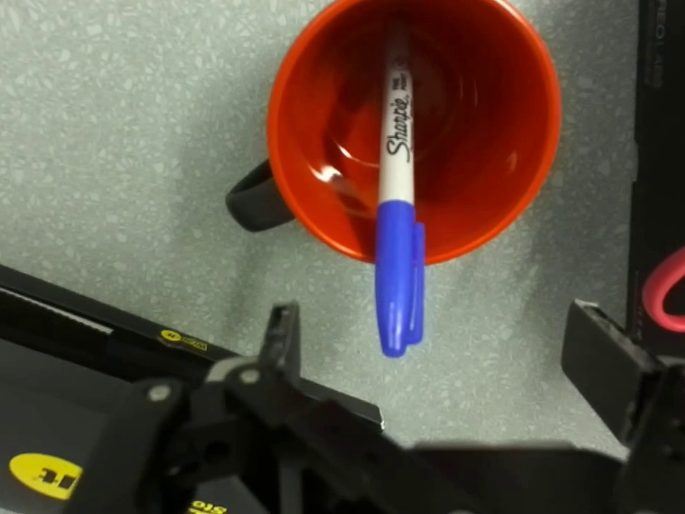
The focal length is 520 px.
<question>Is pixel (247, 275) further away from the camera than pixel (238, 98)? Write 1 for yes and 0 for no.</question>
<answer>1</answer>
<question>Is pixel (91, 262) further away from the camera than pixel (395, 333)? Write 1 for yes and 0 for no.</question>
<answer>1</answer>
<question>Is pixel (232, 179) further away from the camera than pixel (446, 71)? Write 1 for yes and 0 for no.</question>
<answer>1</answer>
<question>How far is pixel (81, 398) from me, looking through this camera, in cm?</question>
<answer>24.0 centimetres</answer>
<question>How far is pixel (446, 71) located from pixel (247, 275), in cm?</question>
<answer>14.6 centimetres</answer>
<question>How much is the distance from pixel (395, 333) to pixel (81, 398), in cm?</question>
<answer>16.3 centimetres</answer>
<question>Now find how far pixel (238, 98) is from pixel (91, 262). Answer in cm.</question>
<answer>12.3 centimetres</answer>
